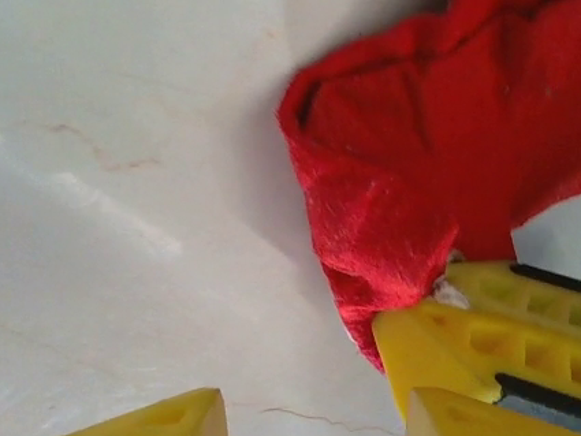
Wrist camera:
1. What is the distance between pixel <233, 395> and pixel <278, 306>, measured point to point in cm? Leave out the unit.
3.8
2. how far away is pixel <233, 395> from the camera in this shot
[cm] Leave out the unit.
17.2
3. I'm trying to figure out if pixel <278, 306> or pixel <252, 47> is closer to the camera. Which?
pixel <252, 47>
4. I'd like the distance from the camera to pixel <168, 2>. [cm] Leave out the unit.
9.8
5. Which has the lower depth value, pixel <306, 51> or pixel <420, 362>?
pixel <306, 51>
